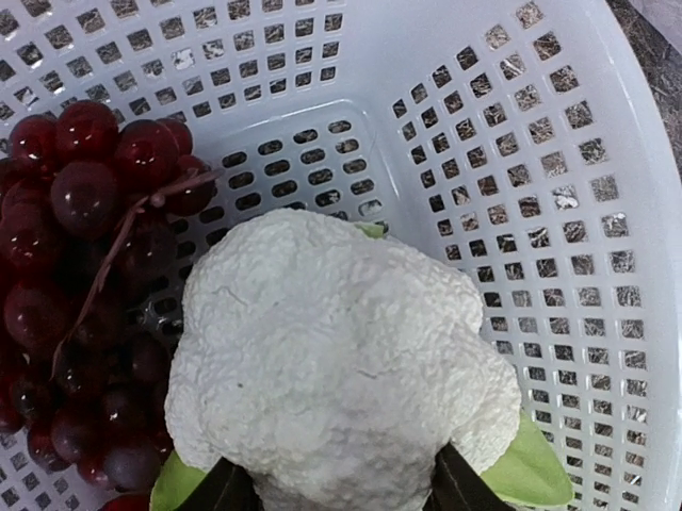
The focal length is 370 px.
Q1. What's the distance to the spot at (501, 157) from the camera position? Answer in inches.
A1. 4.0 in.

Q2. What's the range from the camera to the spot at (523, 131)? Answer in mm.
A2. 91 mm.

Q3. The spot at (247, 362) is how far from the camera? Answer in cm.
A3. 7.7 cm.

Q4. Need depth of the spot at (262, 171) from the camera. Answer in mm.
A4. 148 mm.

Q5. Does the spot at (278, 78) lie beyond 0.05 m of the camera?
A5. Yes.

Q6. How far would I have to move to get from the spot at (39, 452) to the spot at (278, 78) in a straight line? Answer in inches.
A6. 6.4 in.

